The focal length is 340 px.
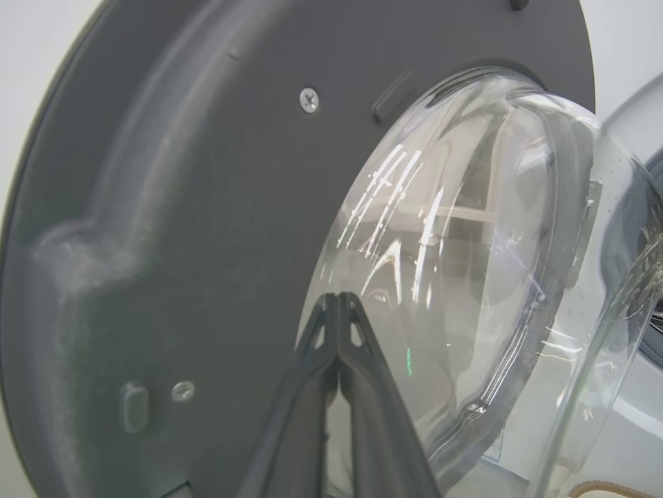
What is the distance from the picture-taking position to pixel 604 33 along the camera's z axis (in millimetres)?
292

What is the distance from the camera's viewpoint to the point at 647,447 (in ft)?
1.288

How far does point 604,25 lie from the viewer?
0.291 metres

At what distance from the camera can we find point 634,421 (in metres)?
0.394

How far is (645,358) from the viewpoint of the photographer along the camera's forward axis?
0.373 meters
